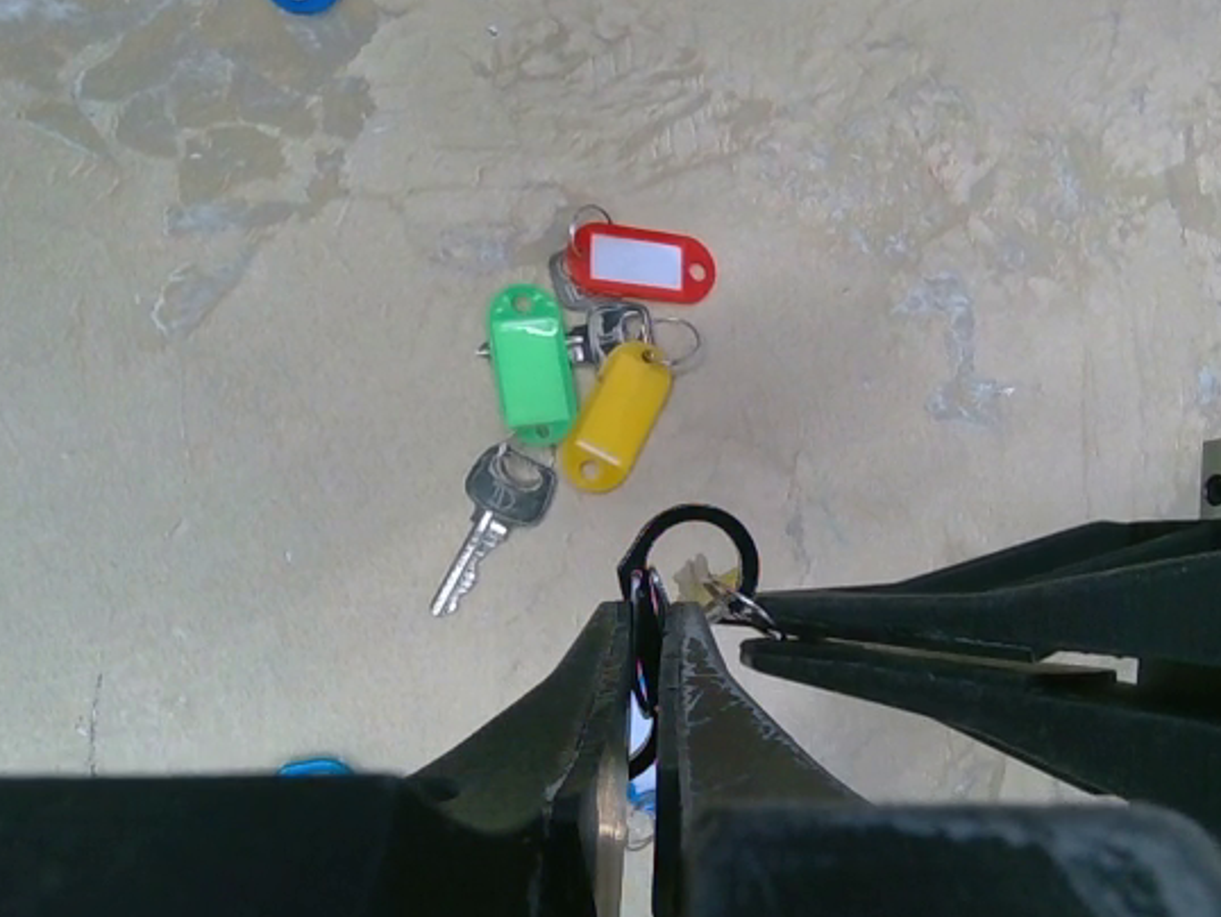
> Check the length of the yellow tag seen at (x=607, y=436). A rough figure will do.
5 centimetres
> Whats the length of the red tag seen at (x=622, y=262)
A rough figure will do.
5 centimetres
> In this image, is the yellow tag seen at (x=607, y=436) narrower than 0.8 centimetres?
no
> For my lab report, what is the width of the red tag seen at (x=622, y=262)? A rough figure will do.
2 centimetres
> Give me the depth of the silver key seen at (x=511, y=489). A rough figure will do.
26 centimetres
